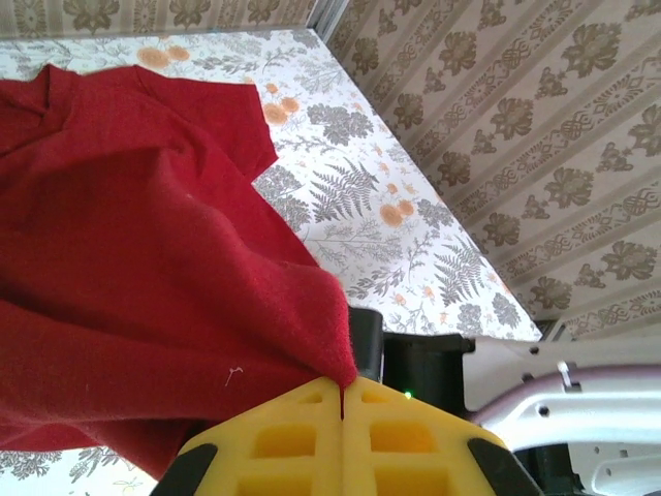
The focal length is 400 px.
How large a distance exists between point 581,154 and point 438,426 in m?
0.648

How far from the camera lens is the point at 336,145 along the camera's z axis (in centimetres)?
64.7

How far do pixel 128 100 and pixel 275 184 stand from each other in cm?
20.4

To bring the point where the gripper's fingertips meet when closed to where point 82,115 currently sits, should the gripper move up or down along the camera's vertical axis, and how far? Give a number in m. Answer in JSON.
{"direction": "up", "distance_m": 0.183}

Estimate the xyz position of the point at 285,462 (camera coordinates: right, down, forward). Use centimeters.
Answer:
(-0.7, 3.2, 5.9)

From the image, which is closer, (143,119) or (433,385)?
(433,385)

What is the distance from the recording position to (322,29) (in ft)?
2.613

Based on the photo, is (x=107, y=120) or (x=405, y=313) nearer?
(x=107, y=120)

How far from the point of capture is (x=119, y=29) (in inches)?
22.08

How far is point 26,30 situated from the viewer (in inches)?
19.27

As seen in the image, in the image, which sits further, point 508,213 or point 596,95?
point 508,213

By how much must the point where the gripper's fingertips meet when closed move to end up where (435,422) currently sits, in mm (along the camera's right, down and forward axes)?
(16, -4, -24)

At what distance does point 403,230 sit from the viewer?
24.82 inches

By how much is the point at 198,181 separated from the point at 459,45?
472mm

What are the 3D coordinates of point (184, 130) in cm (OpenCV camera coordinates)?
(-18.7, -14.7, 49.9)

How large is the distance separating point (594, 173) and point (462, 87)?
24.7 centimetres

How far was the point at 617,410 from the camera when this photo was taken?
0.683 feet

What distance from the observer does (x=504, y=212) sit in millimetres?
704

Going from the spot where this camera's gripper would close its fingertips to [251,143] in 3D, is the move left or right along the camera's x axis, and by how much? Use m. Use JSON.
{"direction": "left", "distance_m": 0.115}

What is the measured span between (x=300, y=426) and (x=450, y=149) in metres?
0.725

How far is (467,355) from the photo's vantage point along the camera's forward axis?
25.4 cm

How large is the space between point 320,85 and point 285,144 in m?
0.173

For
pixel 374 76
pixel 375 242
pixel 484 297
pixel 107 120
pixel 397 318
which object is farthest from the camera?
pixel 374 76

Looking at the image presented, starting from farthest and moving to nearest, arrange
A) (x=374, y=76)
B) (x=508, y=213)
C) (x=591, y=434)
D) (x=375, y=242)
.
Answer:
(x=374, y=76) → (x=508, y=213) → (x=375, y=242) → (x=591, y=434)

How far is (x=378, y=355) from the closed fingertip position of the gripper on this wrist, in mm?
110

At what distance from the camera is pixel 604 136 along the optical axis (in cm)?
55.9

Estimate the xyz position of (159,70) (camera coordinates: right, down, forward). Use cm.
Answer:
(-24.0, -24.4, 54.8)
